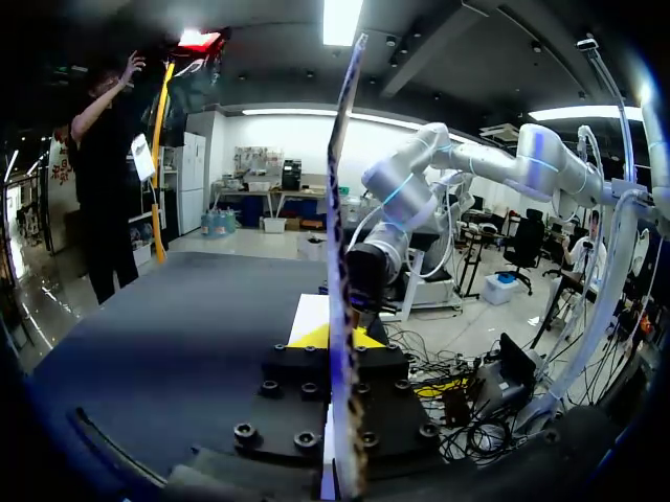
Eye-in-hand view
What's the distance to the spot at pixel (216, 233) from the camera position? Give it in m. No need to be exact.
The spot at pixel (216, 233) has a depth from the camera of 3.5 m.
Of the spot at pixel (244, 138) and the spot at pixel (263, 250), which is a longer way from the camera?
In terms of distance to the camera, between the spot at pixel (244, 138) and the spot at pixel (263, 250) the larger belongs to the spot at pixel (244, 138).
Does the spot at pixel (263, 209) appear deeper in the image than the spot at pixel (481, 302)?
Yes.
what is distance of the spot at pixel (319, 276) to the camera
Give it in m. No need to be exact.
The camera sees the spot at pixel (319, 276) at a depth of 0.6 m.
I want to know how far the spot at pixel (244, 138) is from the spot at pixel (481, 302). Give it in m. No need to be exact.
Between the spot at pixel (244, 138) and the spot at pixel (481, 302), the distance is 5.5 m.
Find out if the spot at pixel (193, 205) is farther than 2 m from the camera
Yes.
Any idea how far the spot at pixel (319, 276) is from the spot at pixel (216, 233)? Give it in m. No need to be exact.
The distance from the spot at pixel (319, 276) to the spot at pixel (216, 233) is 3.5 m.
Say how far the spot at pixel (263, 250) is from the spot at pixel (193, 205). Give it in m. No need to be exact.
distance from the spot at pixel (263, 250) to the spot at pixel (193, 205) is roughly 2.0 m
